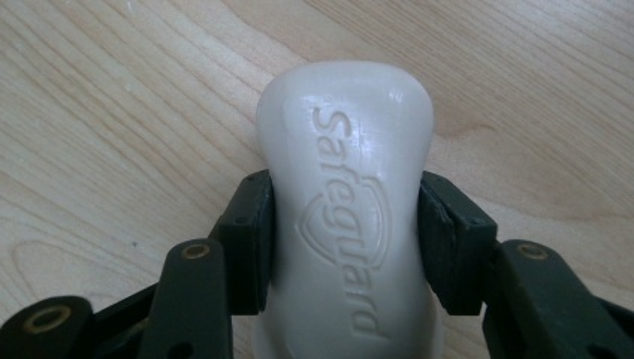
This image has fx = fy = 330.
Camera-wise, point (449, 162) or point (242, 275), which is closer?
point (242, 275)
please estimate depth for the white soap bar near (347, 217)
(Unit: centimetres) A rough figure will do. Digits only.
8
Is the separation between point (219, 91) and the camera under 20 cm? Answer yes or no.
yes
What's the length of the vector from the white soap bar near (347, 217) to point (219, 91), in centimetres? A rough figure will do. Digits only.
7
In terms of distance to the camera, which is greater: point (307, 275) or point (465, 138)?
point (465, 138)
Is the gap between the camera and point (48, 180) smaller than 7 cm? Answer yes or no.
no
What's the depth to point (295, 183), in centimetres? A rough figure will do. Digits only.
8
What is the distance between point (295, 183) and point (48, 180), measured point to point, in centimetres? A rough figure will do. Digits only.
9
